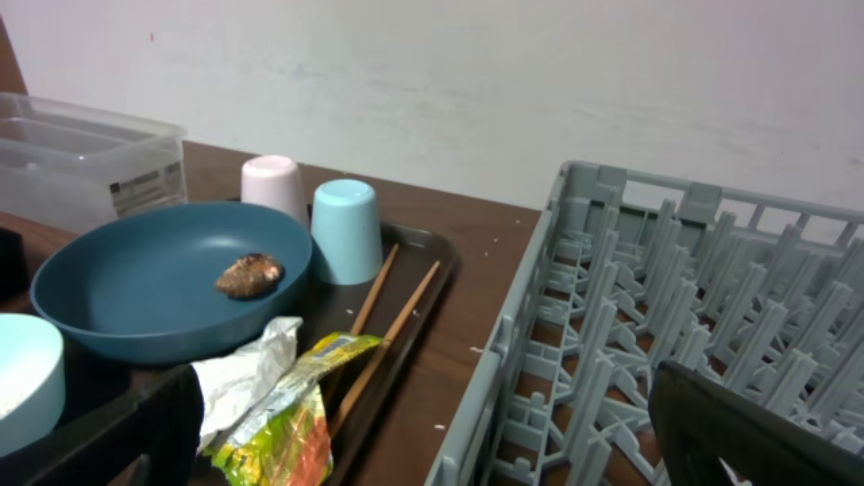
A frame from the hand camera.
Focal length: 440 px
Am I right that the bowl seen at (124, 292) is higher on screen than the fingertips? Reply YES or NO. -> YES.
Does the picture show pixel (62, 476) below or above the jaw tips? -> In the picture, pixel (62, 476) is below the jaw tips.
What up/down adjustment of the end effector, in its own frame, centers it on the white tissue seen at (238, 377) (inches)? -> Go 4.5 inches down.
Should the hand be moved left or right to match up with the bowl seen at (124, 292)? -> My answer: left.
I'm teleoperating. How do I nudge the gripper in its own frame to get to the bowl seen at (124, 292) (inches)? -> You'd move 10.4 inches left, 4.9 inches down and 9.8 inches forward.
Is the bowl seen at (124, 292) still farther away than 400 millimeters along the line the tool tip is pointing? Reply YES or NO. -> NO
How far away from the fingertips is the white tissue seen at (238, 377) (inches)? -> roughly 8.3 inches
